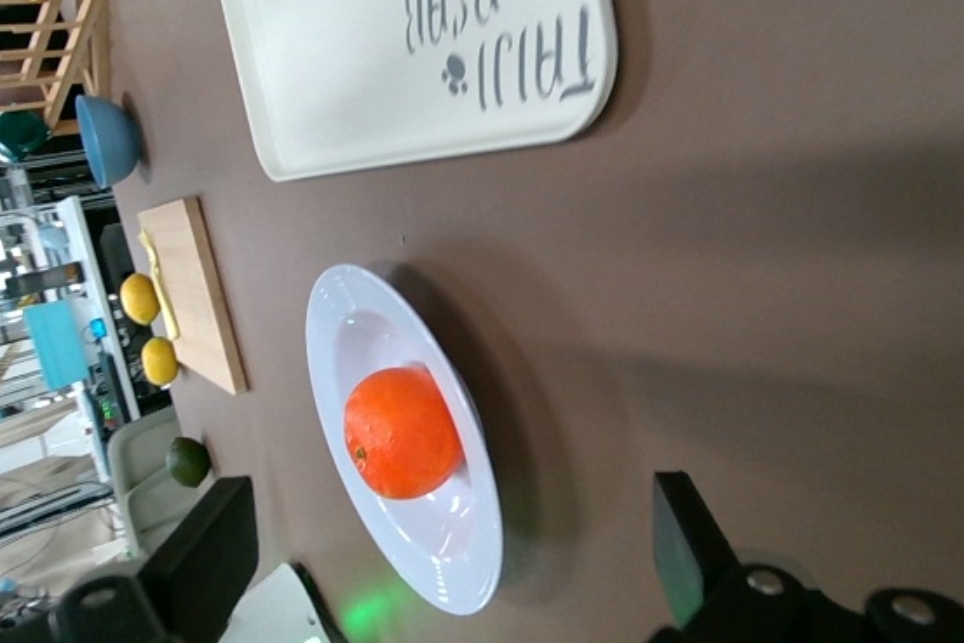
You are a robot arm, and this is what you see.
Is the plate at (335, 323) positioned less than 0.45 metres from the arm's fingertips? yes
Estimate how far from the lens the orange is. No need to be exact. 0.36 metres
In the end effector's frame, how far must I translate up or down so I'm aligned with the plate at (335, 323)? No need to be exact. 0.03 metres down
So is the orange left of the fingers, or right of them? left
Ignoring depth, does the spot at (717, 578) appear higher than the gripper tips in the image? no
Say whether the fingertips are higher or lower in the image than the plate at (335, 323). lower
